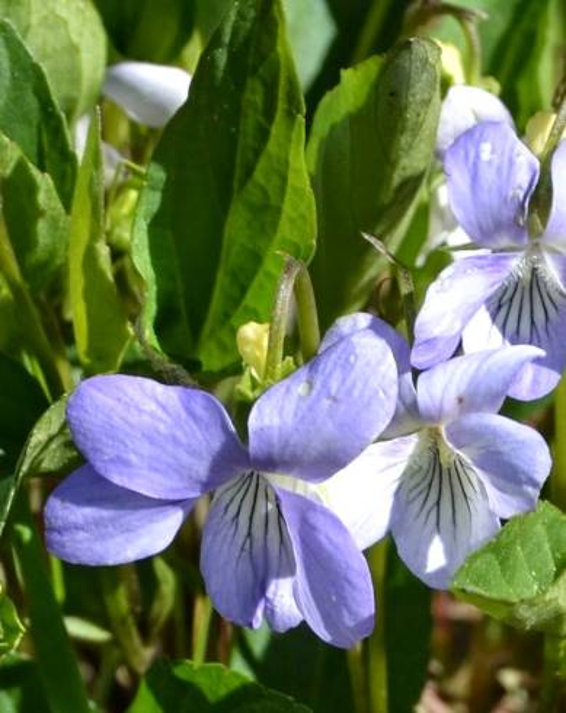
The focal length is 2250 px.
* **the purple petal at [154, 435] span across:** 7mm
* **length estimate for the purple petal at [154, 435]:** 12mm
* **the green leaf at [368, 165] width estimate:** 9mm
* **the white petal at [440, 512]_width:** 7mm
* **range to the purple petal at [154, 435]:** 147mm
